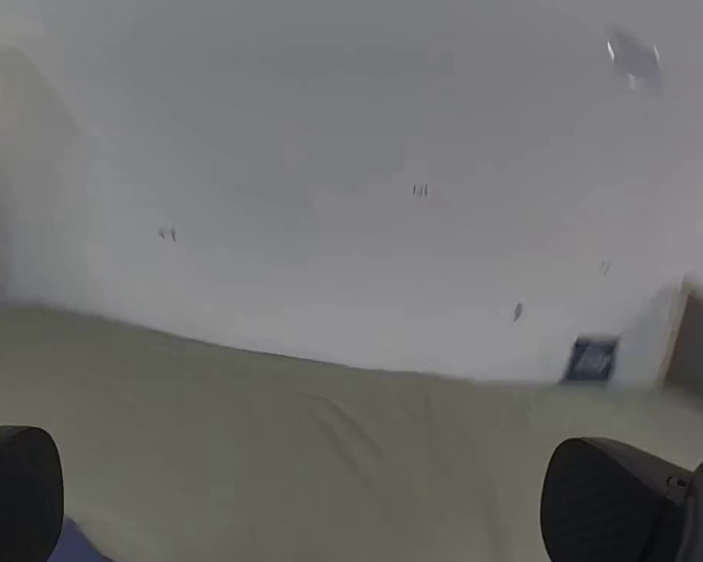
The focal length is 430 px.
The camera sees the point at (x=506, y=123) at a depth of 106cm.
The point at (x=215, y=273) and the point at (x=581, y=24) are 128cm apart.
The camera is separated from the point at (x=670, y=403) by 102cm.
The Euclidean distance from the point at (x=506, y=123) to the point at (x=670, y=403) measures 94cm.
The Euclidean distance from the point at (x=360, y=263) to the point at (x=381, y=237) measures 8cm.
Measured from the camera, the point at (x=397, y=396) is 95cm away.
